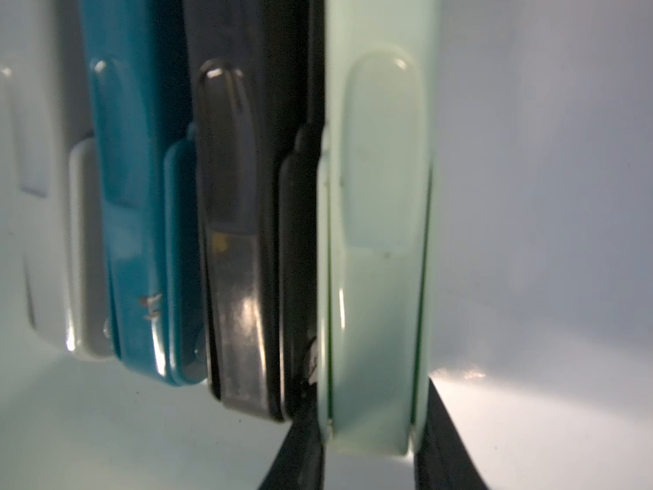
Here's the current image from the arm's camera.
the spot at (181, 321) observed depth ... 8.4 cm
the spot at (265, 228) depth from viewpoint ... 6.7 cm
the spot at (582, 471) distance to camera ... 9.0 cm
viewer distance to the spot at (268, 360) ... 7.4 cm
